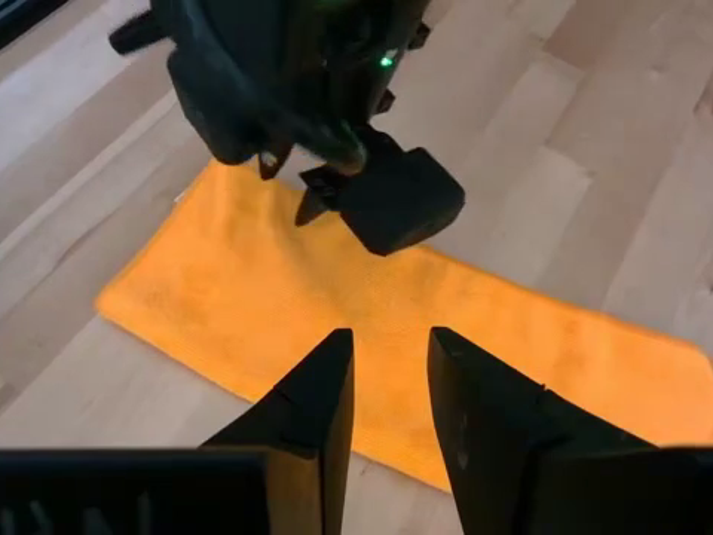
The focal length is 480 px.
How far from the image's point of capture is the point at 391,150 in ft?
0.836

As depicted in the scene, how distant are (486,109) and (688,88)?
0.636 ft

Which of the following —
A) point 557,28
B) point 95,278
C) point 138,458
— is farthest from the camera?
point 557,28

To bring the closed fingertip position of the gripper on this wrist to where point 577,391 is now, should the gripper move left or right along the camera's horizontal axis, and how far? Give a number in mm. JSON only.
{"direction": "right", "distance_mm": 137}

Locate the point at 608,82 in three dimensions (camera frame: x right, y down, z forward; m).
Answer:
(0.227, -0.167, 0.439)

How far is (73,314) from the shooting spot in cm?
31.5

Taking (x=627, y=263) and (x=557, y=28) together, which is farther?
(x=557, y=28)

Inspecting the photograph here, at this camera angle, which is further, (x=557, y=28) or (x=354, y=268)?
(x=557, y=28)

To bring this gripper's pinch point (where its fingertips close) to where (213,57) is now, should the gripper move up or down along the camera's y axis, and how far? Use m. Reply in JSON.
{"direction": "up", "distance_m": 0.105}

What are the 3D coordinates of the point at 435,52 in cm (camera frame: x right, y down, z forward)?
(7.2, -19.5, 43.9)

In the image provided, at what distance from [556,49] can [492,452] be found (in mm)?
477

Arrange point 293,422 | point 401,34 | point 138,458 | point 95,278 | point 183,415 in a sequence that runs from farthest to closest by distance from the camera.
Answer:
1. point 95,278
2. point 183,415
3. point 401,34
4. point 293,422
5. point 138,458

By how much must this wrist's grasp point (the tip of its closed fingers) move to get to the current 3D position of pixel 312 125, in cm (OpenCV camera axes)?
(-2.7, -8.5, 11.1)

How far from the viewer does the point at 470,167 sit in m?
0.388

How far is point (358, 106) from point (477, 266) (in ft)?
0.523

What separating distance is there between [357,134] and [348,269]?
0.113 m

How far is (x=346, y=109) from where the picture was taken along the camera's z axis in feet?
0.794

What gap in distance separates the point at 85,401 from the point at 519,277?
0.302 metres

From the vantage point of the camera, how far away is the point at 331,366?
0.276 feet

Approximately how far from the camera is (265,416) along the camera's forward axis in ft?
0.215

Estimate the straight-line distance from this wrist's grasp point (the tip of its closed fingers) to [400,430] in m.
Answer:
0.206

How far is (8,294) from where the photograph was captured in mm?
318

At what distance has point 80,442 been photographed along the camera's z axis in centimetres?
28.4

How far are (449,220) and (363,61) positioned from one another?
9.1 cm

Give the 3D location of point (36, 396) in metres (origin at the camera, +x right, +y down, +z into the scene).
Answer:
(-0.201, 0.081, 0.292)

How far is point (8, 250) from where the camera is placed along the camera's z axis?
0.332m

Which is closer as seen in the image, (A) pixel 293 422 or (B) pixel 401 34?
(A) pixel 293 422
